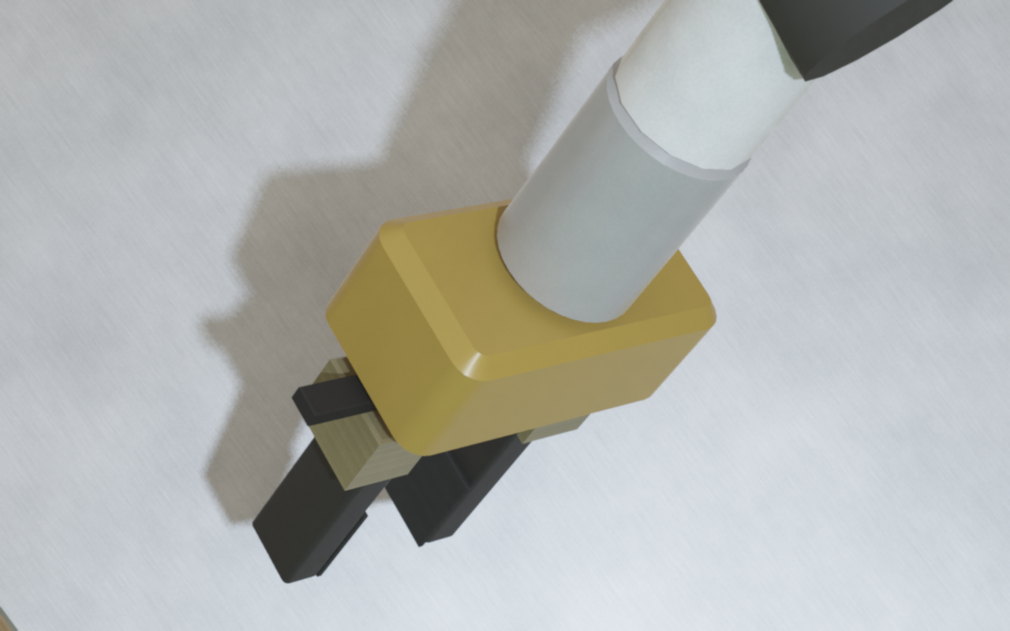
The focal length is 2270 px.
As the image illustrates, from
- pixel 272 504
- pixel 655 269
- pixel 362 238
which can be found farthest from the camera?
pixel 362 238

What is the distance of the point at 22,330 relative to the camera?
0.830 meters

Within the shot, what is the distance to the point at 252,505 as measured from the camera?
0.826 m

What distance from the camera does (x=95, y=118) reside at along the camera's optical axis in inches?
33.17

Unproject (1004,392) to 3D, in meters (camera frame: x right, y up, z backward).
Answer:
(0.187, -0.029, -0.847)

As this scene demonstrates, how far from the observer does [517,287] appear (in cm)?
61.2

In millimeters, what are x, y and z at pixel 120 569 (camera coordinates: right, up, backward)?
(-139, -92, -820)

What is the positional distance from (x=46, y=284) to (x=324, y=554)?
0.666ft

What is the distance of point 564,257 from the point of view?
1.954 feet

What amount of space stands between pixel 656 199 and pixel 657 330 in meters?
0.066

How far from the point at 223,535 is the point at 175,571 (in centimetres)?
2.1

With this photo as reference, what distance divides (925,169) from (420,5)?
0.659ft

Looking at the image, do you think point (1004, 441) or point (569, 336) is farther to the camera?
point (1004, 441)

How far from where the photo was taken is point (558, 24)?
85.8 cm

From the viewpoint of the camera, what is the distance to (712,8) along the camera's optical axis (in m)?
0.541

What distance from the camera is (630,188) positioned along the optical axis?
575 mm

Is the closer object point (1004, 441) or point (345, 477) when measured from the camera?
point (345, 477)

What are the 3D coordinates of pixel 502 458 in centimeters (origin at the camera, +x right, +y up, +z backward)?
(-0.1, -4.4, -69.7)

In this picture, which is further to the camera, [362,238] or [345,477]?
[362,238]

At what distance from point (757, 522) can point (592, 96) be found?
29.3cm

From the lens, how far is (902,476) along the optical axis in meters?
0.841

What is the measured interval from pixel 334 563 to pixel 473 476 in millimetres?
138

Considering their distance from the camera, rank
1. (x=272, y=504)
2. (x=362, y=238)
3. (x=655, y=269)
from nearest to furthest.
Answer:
(x=655, y=269), (x=272, y=504), (x=362, y=238)
